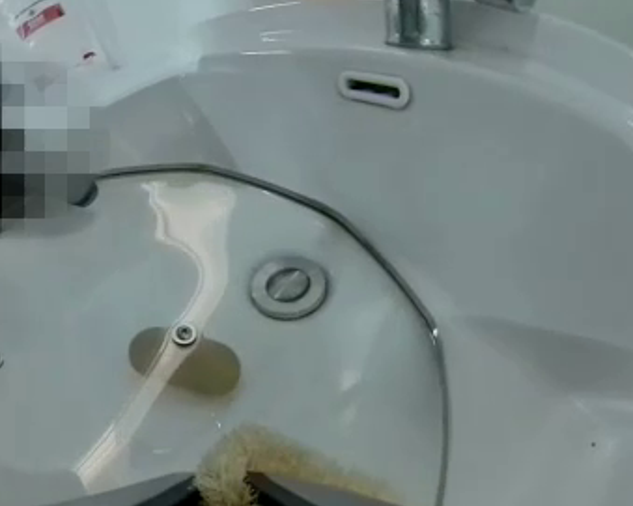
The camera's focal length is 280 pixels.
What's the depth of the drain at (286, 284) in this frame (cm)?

22.5 cm.

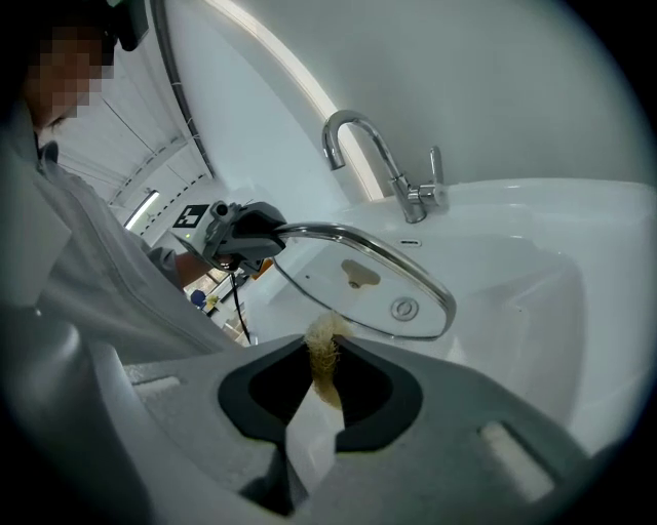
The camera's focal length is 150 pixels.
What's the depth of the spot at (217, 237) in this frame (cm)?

20.5 cm.

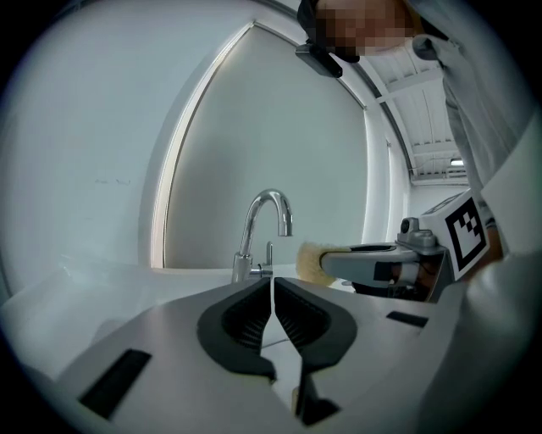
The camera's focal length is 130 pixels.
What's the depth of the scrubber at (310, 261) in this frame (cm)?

15.6 cm.

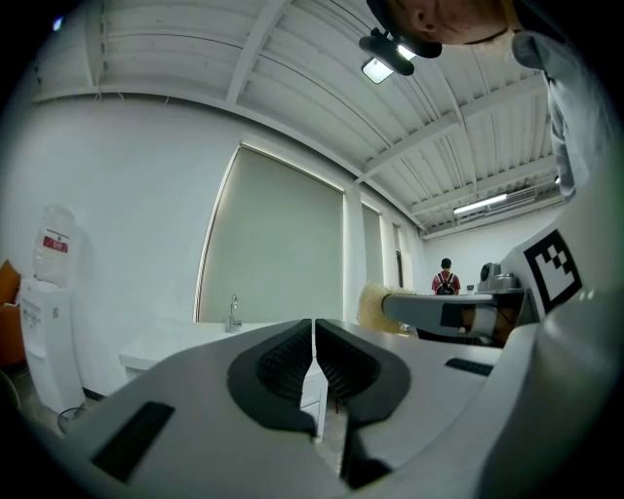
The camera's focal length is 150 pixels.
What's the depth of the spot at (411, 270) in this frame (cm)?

280.3 cm.

